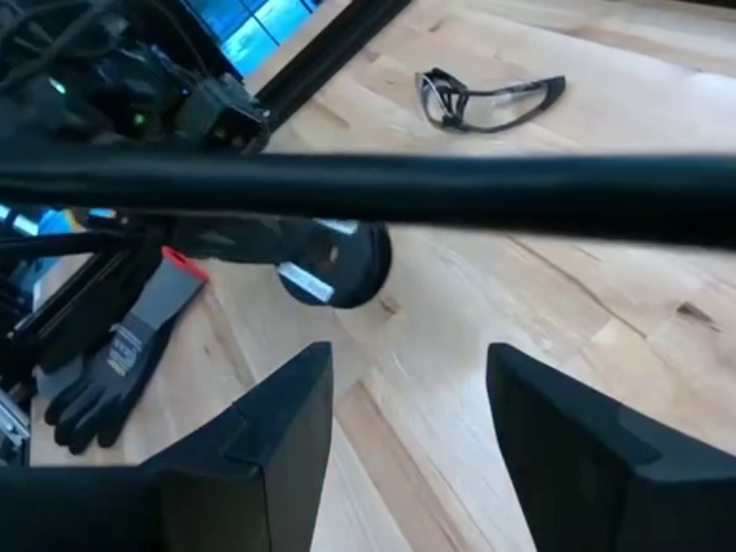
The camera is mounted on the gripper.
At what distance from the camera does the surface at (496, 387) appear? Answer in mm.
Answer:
100 mm
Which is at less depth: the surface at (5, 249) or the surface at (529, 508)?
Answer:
The surface at (529, 508)
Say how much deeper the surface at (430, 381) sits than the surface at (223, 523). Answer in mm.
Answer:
276 mm
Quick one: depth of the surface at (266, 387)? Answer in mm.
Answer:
81 mm
